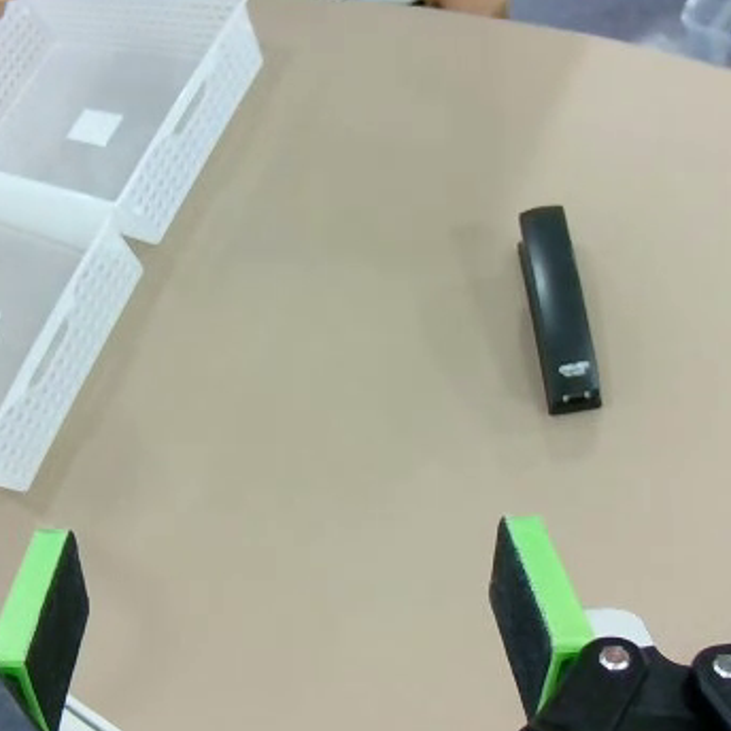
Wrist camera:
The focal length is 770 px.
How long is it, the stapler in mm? Approximately 122 millimeters.
